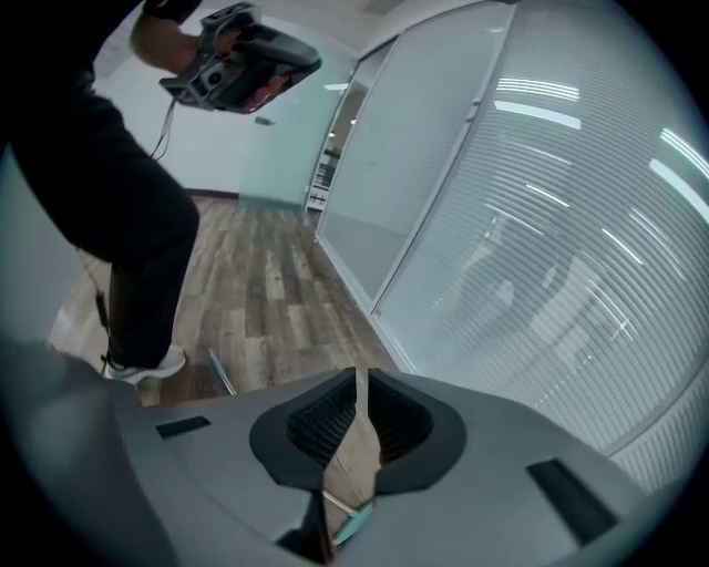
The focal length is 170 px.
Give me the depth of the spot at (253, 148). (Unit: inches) 54.8
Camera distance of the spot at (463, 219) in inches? 20.4
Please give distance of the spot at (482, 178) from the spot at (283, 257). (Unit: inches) 44.7
